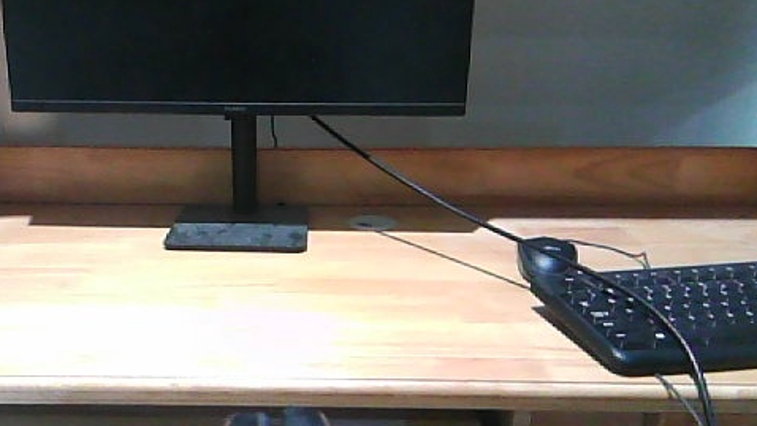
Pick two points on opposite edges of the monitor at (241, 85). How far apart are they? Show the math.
Real size ≈ 53.6 cm
Opposite edges: (10, 85), (467, 85)
Apparent size = 467 - 10 = 457 px
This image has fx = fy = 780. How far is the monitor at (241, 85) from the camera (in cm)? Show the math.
Distance = focal length * real size / apparent size = 780 * 53.6 / 457 = 91.5 cm
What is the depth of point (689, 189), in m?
1.129
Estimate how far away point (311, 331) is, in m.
0.728
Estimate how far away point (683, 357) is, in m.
0.664
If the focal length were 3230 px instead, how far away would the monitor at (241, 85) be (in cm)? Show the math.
Distance = focal length * real size / apparent size = 3230 * 53.6 / 457 = 378.8 cm
